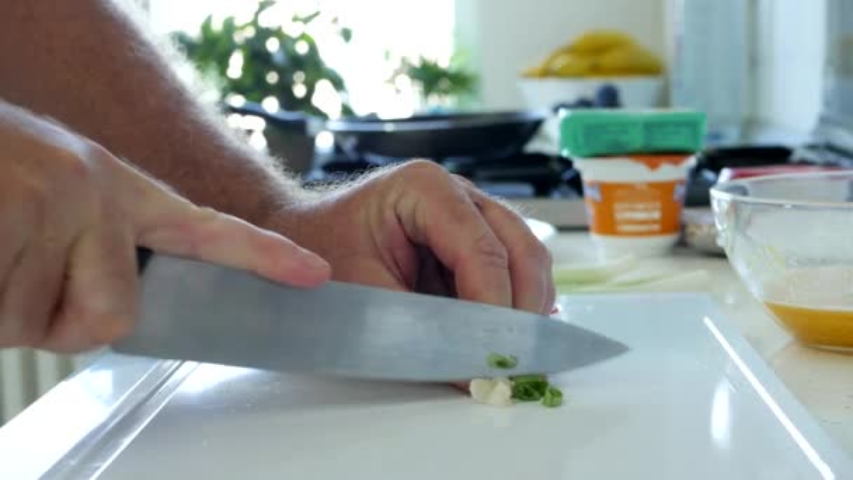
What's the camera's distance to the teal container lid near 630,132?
Relative to the camera, the teal container lid near 630,132 sits at a depth of 1.6m.
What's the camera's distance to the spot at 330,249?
Relative to the camera, the spot at 330,249 sits at a depth of 1.3m.
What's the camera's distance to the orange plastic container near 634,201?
Relative to the camera, the orange plastic container near 634,201 sits at a depth of 1.6m.
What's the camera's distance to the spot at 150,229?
Relative to the camera, the spot at 150,229 sits at a depth of 1.1m.
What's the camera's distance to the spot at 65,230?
Relative to the camera, the spot at 65,230 sits at a depth of 1.0m.
